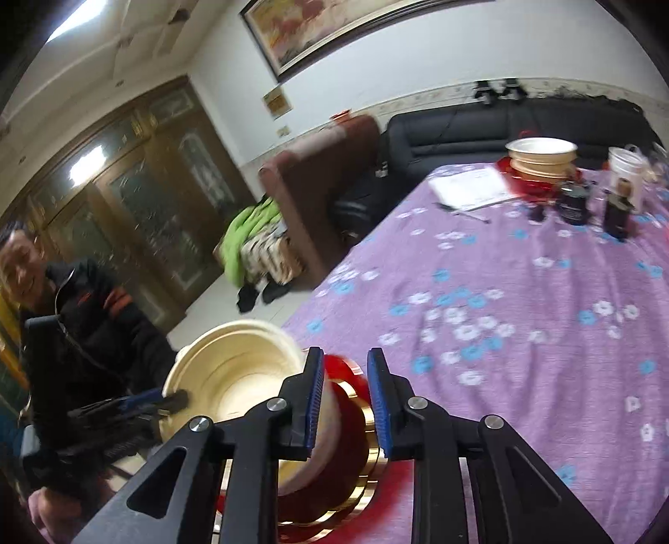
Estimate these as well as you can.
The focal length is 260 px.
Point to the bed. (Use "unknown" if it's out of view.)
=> unknown
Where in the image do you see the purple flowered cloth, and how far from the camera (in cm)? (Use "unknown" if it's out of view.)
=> <522, 293>, 25 cm
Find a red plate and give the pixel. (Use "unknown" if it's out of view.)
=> <517, 183>
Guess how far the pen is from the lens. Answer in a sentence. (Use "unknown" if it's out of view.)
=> The distance between the lens and the pen is 41 cm.
